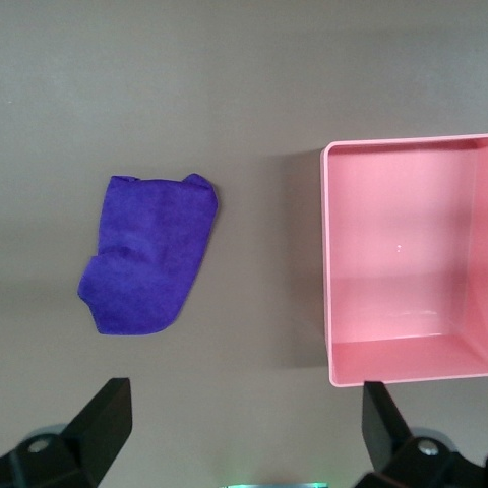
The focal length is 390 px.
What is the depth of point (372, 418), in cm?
13.2
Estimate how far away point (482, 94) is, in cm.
53.0
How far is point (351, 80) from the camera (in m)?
0.521
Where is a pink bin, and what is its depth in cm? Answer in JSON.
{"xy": [422, 214], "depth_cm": 56.8}
